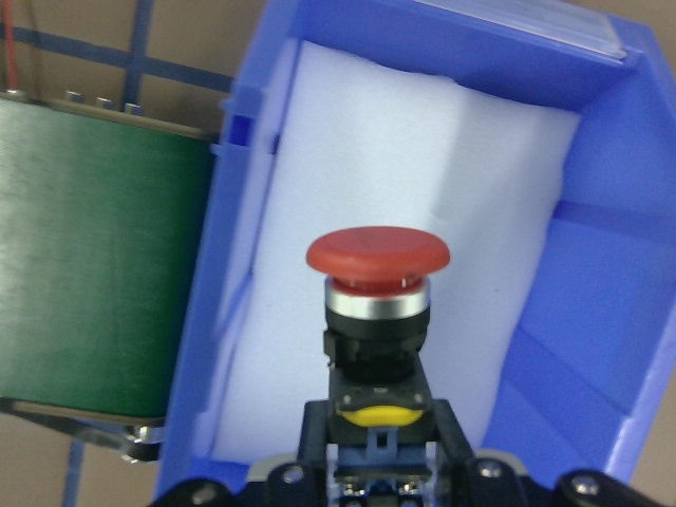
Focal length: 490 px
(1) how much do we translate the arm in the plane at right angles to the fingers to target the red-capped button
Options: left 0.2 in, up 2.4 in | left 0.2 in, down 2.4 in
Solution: left 0.2 in, up 2.4 in
